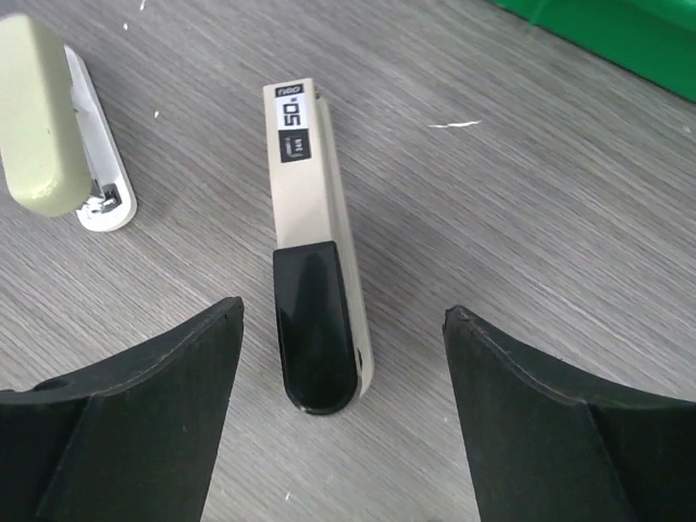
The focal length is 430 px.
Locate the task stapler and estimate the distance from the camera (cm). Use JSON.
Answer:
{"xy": [44, 114], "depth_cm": 18.2}

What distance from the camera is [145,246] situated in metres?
0.223

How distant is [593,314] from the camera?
8.02 inches

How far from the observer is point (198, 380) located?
10.8 cm

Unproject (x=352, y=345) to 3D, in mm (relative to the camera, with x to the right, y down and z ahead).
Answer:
(1, 31, 155)

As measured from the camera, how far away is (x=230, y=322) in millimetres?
135

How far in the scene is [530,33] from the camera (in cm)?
21.8

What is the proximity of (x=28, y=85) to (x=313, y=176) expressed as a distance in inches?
5.34

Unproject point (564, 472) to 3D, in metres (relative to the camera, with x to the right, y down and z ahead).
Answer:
(0.035, 0.034, 0.068)

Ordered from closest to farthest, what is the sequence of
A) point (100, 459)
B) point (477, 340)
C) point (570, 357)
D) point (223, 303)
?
point (100, 459) → point (477, 340) → point (223, 303) → point (570, 357)

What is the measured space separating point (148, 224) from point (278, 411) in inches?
4.68

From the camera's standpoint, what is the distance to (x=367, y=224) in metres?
0.216

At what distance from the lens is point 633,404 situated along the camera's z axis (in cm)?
6.0

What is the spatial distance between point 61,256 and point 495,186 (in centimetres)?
23.1

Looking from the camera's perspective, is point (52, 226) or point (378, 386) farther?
point (52, 226)

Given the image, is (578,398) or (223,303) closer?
(578,398)

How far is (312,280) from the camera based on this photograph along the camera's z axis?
0.160m

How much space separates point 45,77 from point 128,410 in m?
0.186
